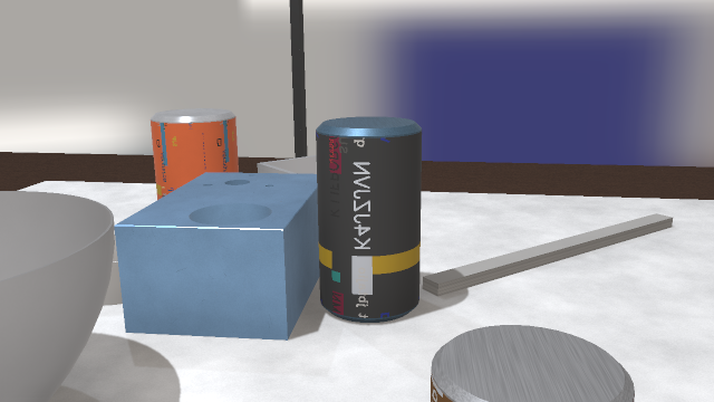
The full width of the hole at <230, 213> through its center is 5 cm.
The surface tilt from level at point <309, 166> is 90 deg.
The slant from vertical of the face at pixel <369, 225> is 0 deg.
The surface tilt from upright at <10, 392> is 27 deg.
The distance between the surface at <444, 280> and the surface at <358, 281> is 8 cm.
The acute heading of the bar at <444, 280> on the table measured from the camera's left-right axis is 34 deg.
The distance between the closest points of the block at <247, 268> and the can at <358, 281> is 1 cm.
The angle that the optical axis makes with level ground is 14 deg.
